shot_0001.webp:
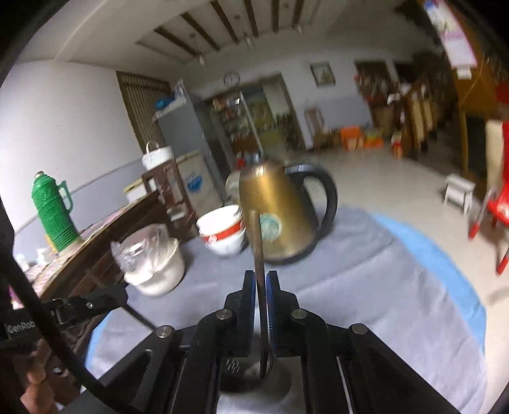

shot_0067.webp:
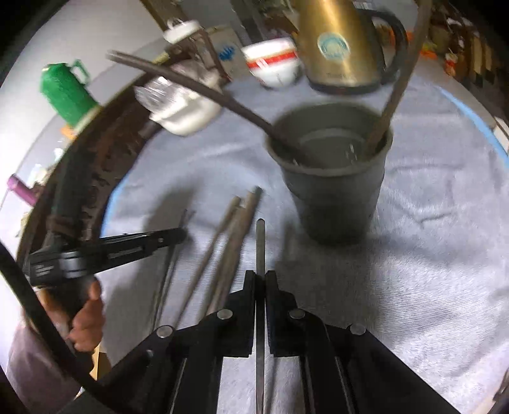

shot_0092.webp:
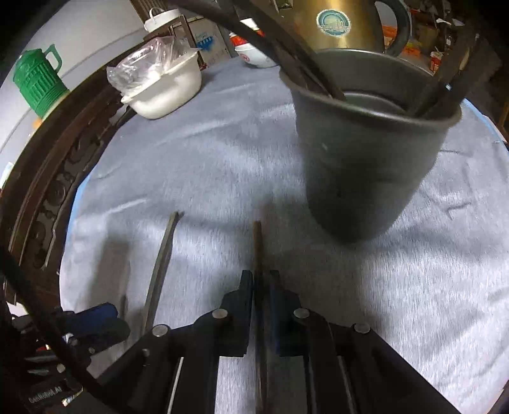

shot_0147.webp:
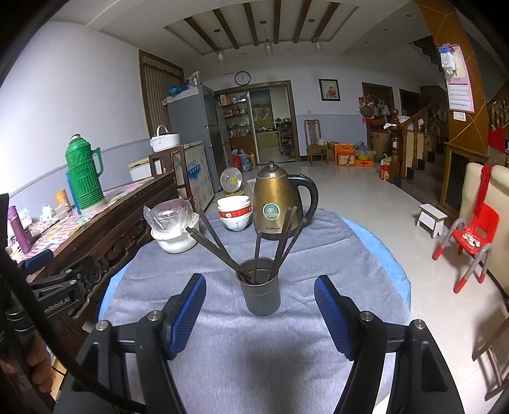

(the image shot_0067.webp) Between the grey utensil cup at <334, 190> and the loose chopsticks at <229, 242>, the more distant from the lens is the loose chopsticks.
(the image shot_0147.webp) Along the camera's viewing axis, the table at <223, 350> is 0.32 metres out.
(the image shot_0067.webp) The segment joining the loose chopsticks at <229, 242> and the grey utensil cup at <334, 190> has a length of 0.13 metres.
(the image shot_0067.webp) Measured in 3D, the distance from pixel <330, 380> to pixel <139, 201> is 0.41 metres.
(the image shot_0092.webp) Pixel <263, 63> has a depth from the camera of 0.29 metres.
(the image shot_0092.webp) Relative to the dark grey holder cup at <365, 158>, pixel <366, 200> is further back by 0.02 metres.
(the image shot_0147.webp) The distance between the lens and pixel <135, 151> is 1.93 metres.
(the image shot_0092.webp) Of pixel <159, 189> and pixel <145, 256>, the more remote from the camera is pixel <159, 189>.
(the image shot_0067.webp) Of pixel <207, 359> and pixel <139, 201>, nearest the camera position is pixel <207, 359>.
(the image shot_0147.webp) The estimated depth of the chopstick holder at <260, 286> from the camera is 0.34 metres.
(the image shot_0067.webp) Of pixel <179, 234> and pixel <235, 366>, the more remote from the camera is pixel <179, 234>.
